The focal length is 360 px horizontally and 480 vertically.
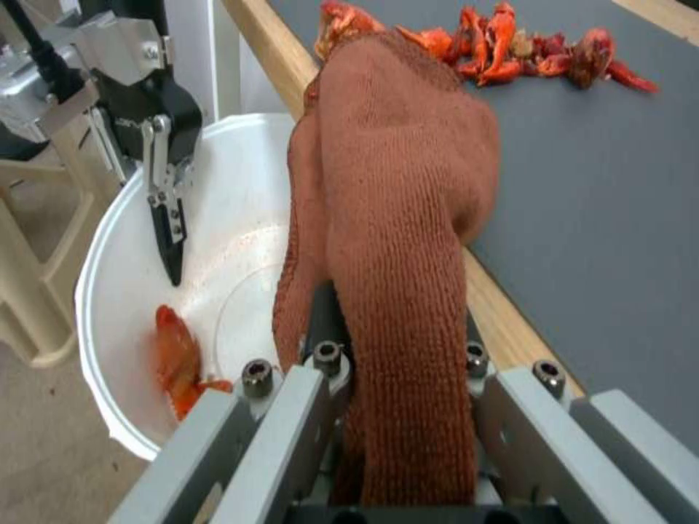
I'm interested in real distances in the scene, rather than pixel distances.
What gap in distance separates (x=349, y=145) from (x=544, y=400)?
0.079m

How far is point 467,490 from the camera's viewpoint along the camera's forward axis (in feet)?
0.263

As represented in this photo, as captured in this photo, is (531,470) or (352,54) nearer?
(531,470)

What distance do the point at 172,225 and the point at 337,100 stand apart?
0.236 meters

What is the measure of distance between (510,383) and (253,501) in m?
0.055

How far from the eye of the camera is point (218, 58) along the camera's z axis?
665 millimetres

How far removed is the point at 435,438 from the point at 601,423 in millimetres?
33

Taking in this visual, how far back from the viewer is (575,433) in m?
0.064

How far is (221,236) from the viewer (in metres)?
0.368

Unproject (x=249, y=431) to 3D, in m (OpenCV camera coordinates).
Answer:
(-0.023, 0.029, 0.080)

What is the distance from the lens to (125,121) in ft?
0.908

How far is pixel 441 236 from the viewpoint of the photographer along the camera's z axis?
0.096m

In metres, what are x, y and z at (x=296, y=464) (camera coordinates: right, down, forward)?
(-0.010, 0.028, 0.065)

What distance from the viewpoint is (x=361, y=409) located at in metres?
0.086

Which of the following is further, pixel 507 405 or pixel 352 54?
pixel 352 54

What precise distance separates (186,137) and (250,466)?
0.894 feet

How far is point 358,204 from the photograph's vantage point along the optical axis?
0.337 ft

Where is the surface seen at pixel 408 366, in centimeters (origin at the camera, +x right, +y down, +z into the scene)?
(1.4, 1.8, 8.4)

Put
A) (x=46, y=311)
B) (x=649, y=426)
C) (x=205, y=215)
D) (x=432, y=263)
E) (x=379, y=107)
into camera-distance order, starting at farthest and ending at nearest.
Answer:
1. (x=46, y=311)
2. (x=205, y=215)
3. (x=379, y=107)
4. (x=432, y=263)
5. (x=649, y=426)

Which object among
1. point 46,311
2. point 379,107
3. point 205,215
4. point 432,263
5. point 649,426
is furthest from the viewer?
point 46,311

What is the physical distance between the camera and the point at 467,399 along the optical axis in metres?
0.084

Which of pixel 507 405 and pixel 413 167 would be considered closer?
pixel 507 405

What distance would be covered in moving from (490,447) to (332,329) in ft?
0.147
